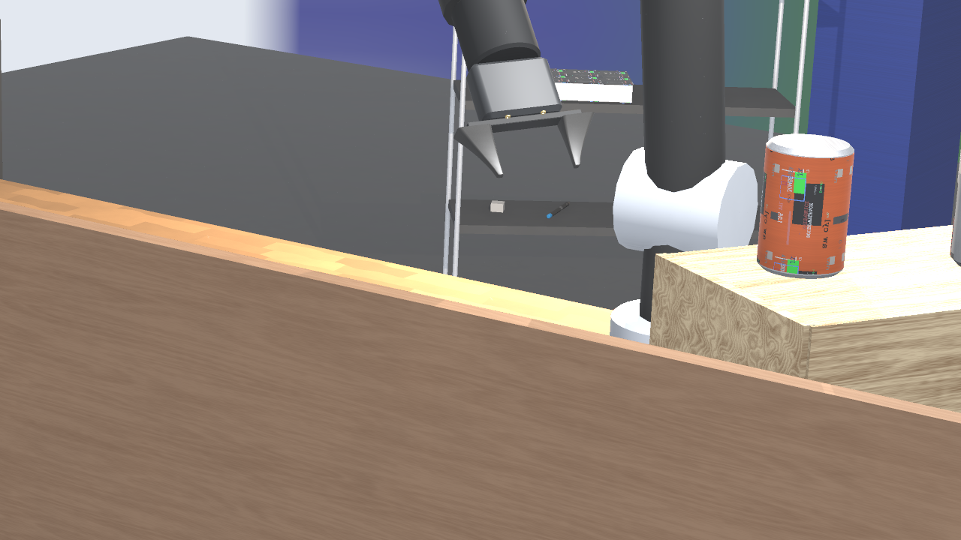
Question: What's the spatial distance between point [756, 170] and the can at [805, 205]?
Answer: Best guess: 15.4 ft.

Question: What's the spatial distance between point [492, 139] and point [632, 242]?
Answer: Best guess: 1.2 ft.

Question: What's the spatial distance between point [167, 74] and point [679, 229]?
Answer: Best guess: 17.7 ft.

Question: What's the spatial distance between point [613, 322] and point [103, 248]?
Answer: Best guess: 2.2 ft.

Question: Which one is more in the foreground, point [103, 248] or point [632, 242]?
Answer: Point [103, 248] sits closer.

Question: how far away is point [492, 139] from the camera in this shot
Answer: Around 6.6 ft.

